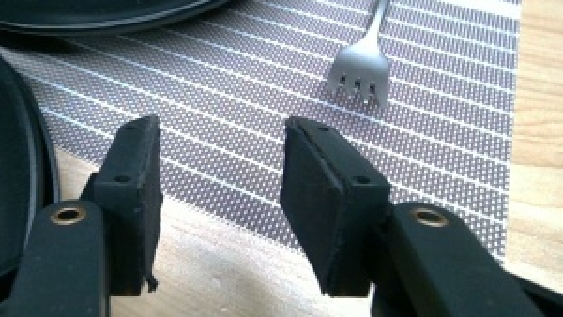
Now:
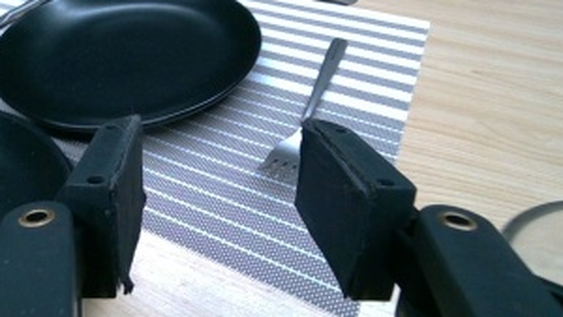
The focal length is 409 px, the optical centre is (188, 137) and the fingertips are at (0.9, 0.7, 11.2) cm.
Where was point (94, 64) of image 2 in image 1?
out of view
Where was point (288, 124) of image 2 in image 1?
[350, 25]
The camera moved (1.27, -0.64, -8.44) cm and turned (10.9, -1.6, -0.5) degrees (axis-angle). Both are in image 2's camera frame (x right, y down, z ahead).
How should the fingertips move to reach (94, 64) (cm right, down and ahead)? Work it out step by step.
Match in image 1: out of view, so can't triangulate
Depth by eye ≈ 32.9 cm
Right of the camera = (x − centre x) × depth / focal length = (94 − 188) × 32.9 / 409 = -7.6 cm
Down from the camera = (y − centre y) × depth / focal length = (64 − 137) × 32.9 / 409 = -5.9 cm
Offset = (right, down, depth) − fingertips = (-7.6, -5.9, 32.9) − (0.9, 0.7, 11.2) = (-8.5, -6.6, 21.7) cm
Between the fingers? no
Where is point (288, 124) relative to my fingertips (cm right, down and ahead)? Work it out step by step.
Match in image 1: (350, 25)
Lens distortion: small
Corrected for the turn = (350, 25) rotated by (-10.9, 1.6, 0.5) degrees = (358, 106)
Parallax in x = 358 − 288 = 70 px
Pixels from centre = 358 − 188 = 170 px
Depth = (focal length × move right − pixels from centre × move ahead) / parallax = (409 × 1.27 − 170 × (-8.44)) / 70 = (519.43 − (-1434.8)) / 70 = 1954.23 / 70 = 27.9 cm
Right of the camera = (x − centre x) × depth / focal length = (288 − 188) × 27.9 / 409 = 6.8 cm
Down from the camera = (y − centre y) × depth / focal length = (124 − 137) × 27.9 / 409 = -0.9 cm
Offset = (right, down, depth) − fingertips = (6.8, -0.9, 27.9) − (0.9, 0.7, 11.2) = (5.9, -1.6, 16.7) cm
Between the fingers? no
